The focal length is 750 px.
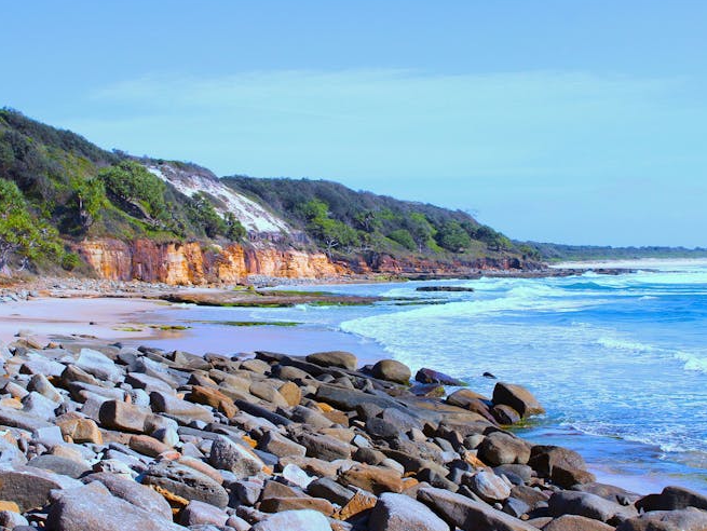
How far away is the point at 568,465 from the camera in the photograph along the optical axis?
8.34 meters

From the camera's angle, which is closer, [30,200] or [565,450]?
[565,450]

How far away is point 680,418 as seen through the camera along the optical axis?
1161 cm

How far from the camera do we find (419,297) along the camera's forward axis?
44714 mm

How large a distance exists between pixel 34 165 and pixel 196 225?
16.0 m

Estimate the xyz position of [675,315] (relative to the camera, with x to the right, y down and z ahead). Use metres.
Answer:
(13.03, 2.03, 30.60)

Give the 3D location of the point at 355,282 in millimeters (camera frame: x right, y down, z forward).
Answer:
(189, 1494, 67015)

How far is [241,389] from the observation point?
10304mm

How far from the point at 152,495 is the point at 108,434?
1.91 metres

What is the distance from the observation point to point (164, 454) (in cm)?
595

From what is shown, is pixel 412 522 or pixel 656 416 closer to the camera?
pixel 412 522

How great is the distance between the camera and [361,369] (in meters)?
15.2

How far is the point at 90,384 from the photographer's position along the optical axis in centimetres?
797

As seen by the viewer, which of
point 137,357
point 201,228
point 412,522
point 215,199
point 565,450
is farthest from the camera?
point 215,199

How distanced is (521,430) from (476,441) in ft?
6.18

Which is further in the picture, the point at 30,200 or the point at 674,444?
the point at 30,200

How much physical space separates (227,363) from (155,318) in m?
12.8

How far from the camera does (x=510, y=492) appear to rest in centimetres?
695

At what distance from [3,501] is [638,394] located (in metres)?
11.6

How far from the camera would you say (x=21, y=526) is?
3946mm

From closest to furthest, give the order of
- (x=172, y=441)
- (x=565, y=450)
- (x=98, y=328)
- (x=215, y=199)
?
(x=172, y=441) < (x=565, y=450) < (x=98, y=328) < (x=215, y=199)

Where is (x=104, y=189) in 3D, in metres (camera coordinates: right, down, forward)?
(-15.97, -4.87, 47.89)

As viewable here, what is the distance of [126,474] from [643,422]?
8585 mm
